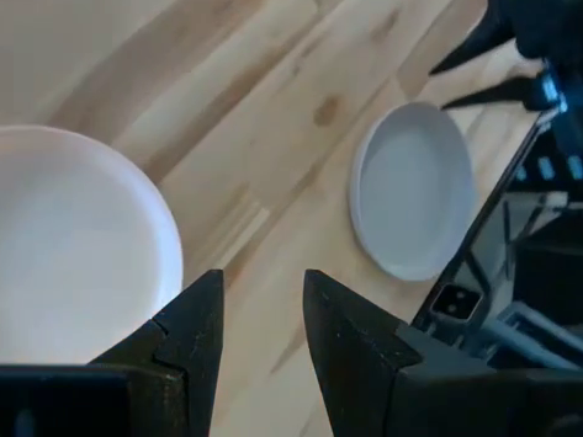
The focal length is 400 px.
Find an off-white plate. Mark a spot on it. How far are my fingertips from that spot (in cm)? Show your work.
Where the fingertips would meet: pixel (270, 288), depth ≈ 11.0 cm
Off-white plate: pixel (412, 197), depth ≈ 43.6 cm
Ahead = object depth − fingertip depth = 43.6 − 11.0 = 32.6 cm
Right of the fingertips ≈ 18.6 cm
Down from the fingertips ≈ -4.3 cm
Straight-line distance = √(ahead² + right² + down²) = √(32.6² + 18.6² + (-4.3)²) = 37.8 cm
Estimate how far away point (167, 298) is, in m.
0.291
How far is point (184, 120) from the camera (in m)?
0.303
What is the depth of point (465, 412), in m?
0.046
